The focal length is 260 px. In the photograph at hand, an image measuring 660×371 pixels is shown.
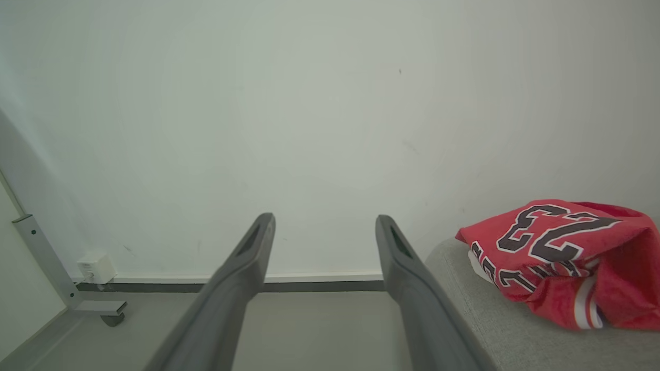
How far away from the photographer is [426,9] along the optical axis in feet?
1.66

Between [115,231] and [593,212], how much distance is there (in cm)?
109.0

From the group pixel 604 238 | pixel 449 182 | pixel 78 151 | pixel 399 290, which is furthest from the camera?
pixel 78 151

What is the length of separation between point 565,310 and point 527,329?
0.130 ft

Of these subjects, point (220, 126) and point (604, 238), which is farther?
point (220, 126)

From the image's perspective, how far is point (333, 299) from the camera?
2.442 ft

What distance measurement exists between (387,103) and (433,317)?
561mm

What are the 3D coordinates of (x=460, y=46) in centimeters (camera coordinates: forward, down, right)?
(51.9, -27.4, 25.7)

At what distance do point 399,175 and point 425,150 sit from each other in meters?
0.08

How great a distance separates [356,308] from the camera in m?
0.70

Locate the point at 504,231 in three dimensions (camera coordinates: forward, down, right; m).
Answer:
(0.280, 0.051, 0.195)

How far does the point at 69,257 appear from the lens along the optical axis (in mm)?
858

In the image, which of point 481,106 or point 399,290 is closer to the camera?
point 399,290

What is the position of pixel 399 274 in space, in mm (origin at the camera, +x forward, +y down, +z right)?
(79, 28, 22)

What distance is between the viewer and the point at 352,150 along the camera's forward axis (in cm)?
61.8

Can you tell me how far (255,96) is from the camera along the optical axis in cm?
59.9

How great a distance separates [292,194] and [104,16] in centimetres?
58.3

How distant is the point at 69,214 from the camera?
2.582 ft

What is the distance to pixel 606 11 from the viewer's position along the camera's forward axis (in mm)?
465

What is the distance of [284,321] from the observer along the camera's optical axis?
687 millimetres

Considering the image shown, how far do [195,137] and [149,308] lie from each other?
597 millimetres

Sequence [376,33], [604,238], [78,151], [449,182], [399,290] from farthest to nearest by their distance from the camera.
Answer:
[78,151] > [449,182] > [376,33] > [604,238] > [399,290]

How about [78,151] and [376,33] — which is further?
[78,151]
